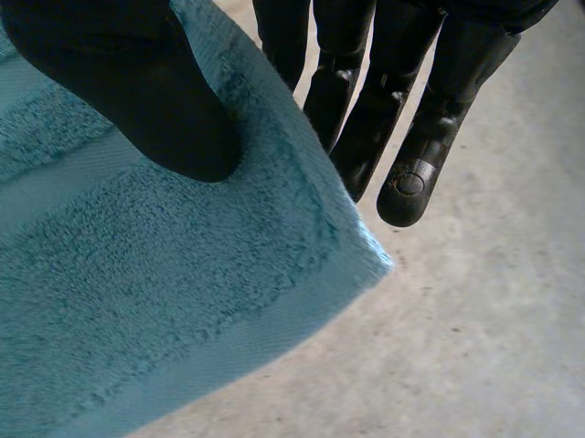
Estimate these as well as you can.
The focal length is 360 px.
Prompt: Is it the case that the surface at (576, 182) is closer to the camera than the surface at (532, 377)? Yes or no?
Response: No.

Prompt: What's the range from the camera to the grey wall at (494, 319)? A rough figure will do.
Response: 0.71 m.

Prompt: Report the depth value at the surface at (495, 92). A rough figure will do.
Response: 0.80 m.

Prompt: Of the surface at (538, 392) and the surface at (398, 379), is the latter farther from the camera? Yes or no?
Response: No.

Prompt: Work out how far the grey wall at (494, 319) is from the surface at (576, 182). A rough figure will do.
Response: 0.42 m.

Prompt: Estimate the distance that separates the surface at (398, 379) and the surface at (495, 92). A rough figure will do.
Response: 0.65 m.

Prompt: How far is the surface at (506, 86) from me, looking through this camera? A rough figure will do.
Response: 0.82 m.

